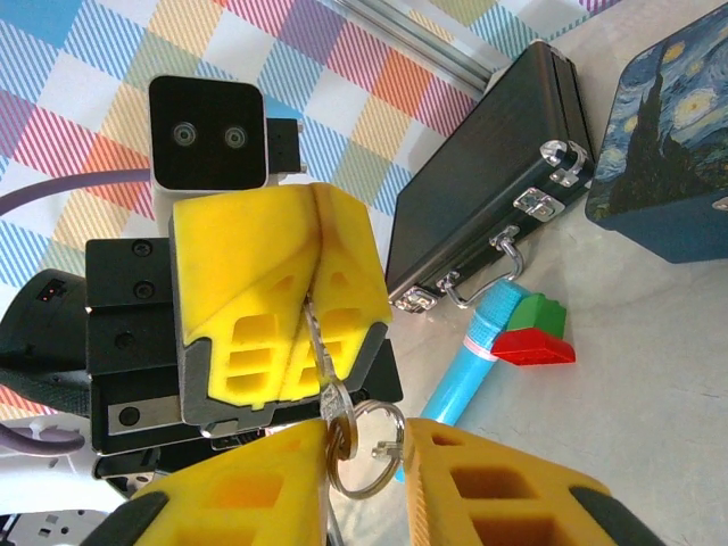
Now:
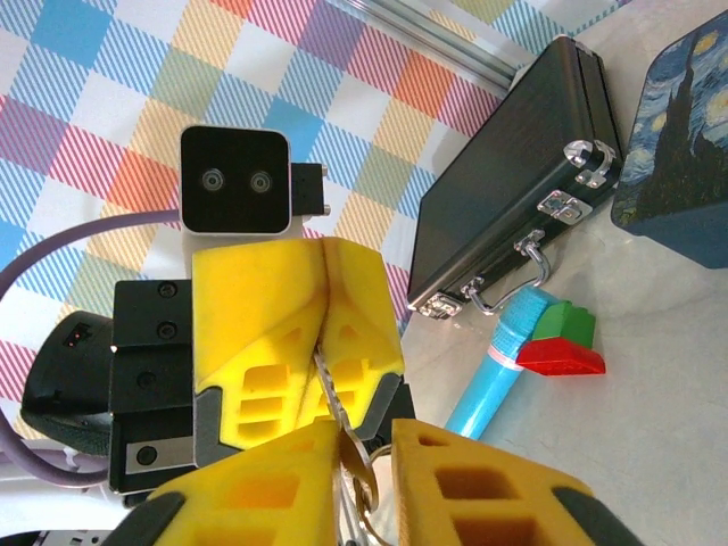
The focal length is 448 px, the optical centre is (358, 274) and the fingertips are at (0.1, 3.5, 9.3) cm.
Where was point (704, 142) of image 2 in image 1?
[672, 143]
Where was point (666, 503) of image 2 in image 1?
[629, 480]
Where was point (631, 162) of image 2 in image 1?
[605, 160]
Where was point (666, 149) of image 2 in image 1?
[637, 149]
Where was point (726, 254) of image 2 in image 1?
[688, 248]
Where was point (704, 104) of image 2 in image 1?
[672, 108]
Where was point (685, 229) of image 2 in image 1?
[653, 224]
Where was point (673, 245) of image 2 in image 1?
[641, 240]
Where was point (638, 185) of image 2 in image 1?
[611, 183]
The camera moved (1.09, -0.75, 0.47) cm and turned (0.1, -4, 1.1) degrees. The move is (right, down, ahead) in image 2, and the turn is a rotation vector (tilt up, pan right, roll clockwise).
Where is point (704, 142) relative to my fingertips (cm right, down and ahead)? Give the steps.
Same point in image 1: (672, 143)
Lens distortion: small
With the camera's turn undone = (672, 143) rotated by (-0.1, 4, -1.1) degrees = (718, 130)
Shift in x = 718 − 704 = 14 px
Pixels from centre = 718 − 358 = 360 px
Depth = (focal length × move right − pixels from centre × move ahead) / shift = (448 × 1.09 − 360 × 0.47) / 14 = (488.32 − 169.2) / 14 = 319.12 / 14 = 22.8 cm
Right of the camera ≈ 17.8 cm
Down from the camera ≈ -6.8 cm
From the fingertips = (right, down, depth) − fingertips = (17.8, -6.8, 22.8) − (0.1, 3.5, 9.3) = (17.7, -10.3, 13.5) cm
Between the fingers? no
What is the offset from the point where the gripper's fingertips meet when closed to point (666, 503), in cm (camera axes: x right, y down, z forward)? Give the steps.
Same point in image 1: (629, 480)
Lens distortion: small
With the camera's turn undone = (629, 480) rotated by (-0.1, 4, -1.1) degrees = (678, 485)
Shift in y = 485 − 503 = -18 px
Pixels from centre = 485 − 274 = 211 px
Depth = (focal length × move down − pixels from centre × move ahead) / shift = (448 × (-0.75) − 211 × 0.47) / (-18) = (-336 − 99.17) / (-18) = -435.17 / (-18) = 24.2 cm
Right of the camera ≈ 16.8 cm
Down from the camera ≈ 12.5 cm
From the fingertips = (right, down, depth) − fingertips = (16.8, 12.5, 24.2) − (0.1, 3.5, 9.3) = (16.7, 9.0, 14.9) cm
Between the fingers? no
